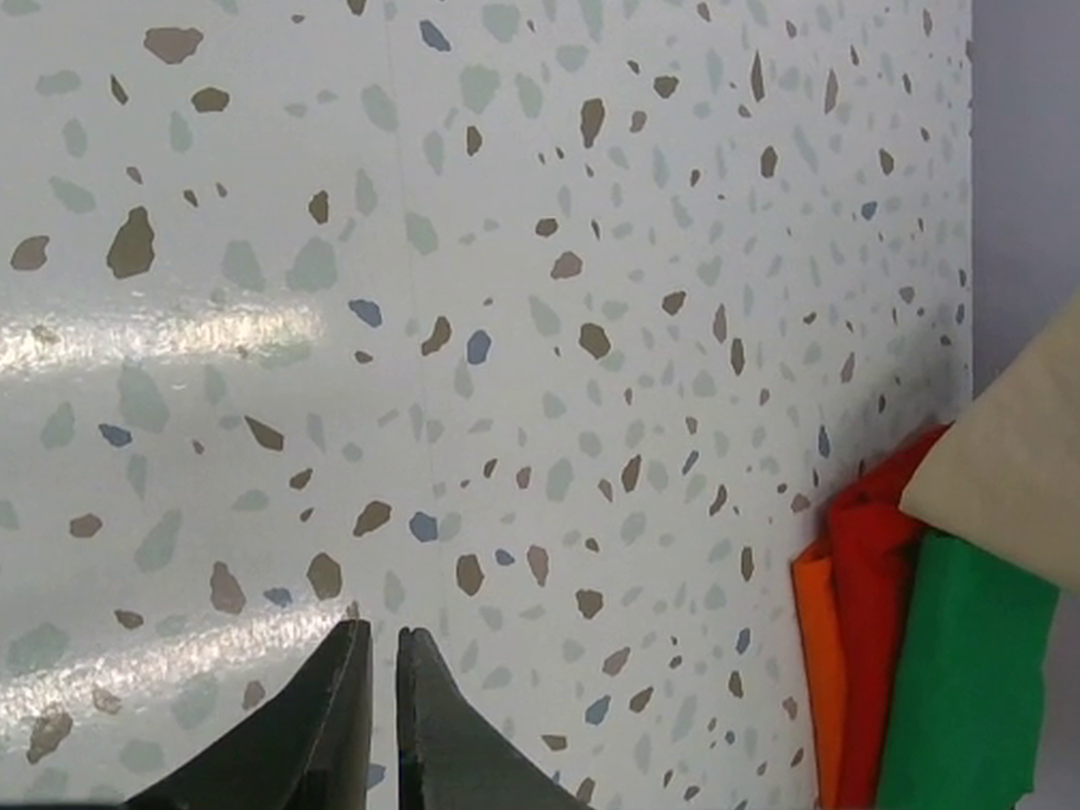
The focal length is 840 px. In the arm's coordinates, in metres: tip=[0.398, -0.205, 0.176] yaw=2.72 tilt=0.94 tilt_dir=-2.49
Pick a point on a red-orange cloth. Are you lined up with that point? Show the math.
Red-orange cloth: pixel (813, 568)
Where the gripper would land if lowered straight down: (137, 548)
Offset right in the picture ≈ 0.394 m
Offset up in the picture ≈ -0.036 m
Picture right, in the arm's axes = (cos(yaw), sin(yaw)) = (cos(2.72), sin(2.72)) = (-0.912, 0.409)
Picture up, in the arm's axes = (-sin(yaw), cos(yaw)) = (-0.409, -0.912)
Move = offset right · picture right + offset up · picture up = 0.394 · (-0.912, 0.409) + (-0.036) · (-0.409, -0.912) = (-0.345, 0.194) m
New position = tip + move = (0.398, -0.205) + (-0.345, 0.194) = (0.053, -0.011) m
Distance to move = √((-0.345)² + 0.194²) = 0.396 m
Lined up (within 0.02 m)? 0.396 ≥ 0.02, so no
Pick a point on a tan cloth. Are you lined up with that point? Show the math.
Tan cloth: pixel (1008, 481)
Where the gripper would land if lowered straight down: (137, 548)
Offset right in the picture ≈ 0.437 m
Offset up in the picture ≈ 0.020 m
Picture right, in the arm's axes = (cos(yaw), sin(yaw)) = (cos(2.72), sin(2.72)) = (-0.912, 0.409)
Picture up, in the arm's axes = (-sin(yaw), cos(yaw)) = (-0.409, -0.912)
Move = offset right · picture right + offset up · picture up = 0.437 · (-0.912, 0.409) + 0.020 · (-0.409, -0.912) = (-0.407, 0.160) m
New position = tip + move = (0.398, -0.205) + (-0.407, 0.160) = (-0.009, -0.045) m
Distance to move = √((-0.407)² + 0.160²) = 0.437 m
Lined up (within 0.02 m)? 0.437 ≥ 0.02, so no
